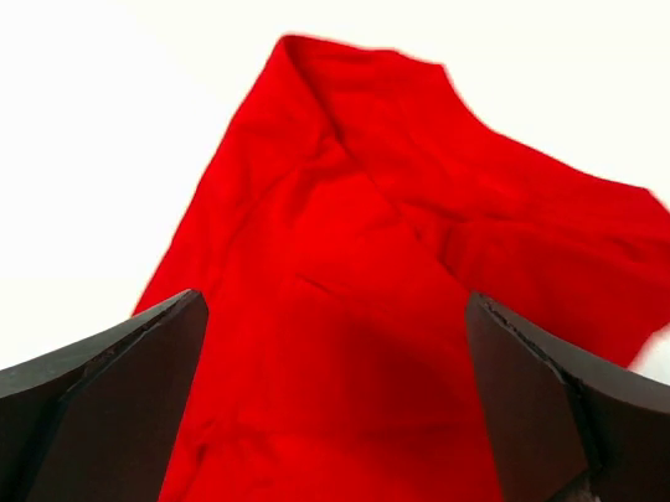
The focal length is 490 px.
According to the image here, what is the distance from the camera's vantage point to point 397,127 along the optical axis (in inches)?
10.59

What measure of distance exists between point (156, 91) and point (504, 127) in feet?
0.748

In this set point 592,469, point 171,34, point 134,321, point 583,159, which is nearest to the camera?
point 592,469

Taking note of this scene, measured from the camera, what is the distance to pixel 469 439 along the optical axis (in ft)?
0.814

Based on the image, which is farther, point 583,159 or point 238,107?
point 238,107

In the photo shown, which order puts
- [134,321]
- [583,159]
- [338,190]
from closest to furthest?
[134,321]
[583,159]
[338,190]

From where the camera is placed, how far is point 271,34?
30.0cm

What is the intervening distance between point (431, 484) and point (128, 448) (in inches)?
7.81

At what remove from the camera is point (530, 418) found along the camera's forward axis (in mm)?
96

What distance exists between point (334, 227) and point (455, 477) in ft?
0.492

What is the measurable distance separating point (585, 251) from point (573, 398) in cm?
17.7

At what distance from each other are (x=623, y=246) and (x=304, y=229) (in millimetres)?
167

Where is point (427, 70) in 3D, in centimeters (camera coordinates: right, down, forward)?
(5.1, -9.9, 26.3)

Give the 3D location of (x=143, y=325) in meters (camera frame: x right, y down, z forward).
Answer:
(-0.044, 0.017, 0.113)

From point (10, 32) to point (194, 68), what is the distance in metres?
0.179

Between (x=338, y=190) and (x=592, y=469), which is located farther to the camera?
(x=338, y=190)

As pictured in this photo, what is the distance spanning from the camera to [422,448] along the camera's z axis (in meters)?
0.257

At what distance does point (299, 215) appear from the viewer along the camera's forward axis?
287 mm

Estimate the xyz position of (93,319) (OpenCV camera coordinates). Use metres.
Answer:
(-0.169, 0.048, 0.347)

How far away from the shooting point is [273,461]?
0.289 m

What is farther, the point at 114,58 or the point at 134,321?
the point at 114,58

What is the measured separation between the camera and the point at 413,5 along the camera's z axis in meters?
0.267

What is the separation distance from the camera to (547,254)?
23.7 centimetres
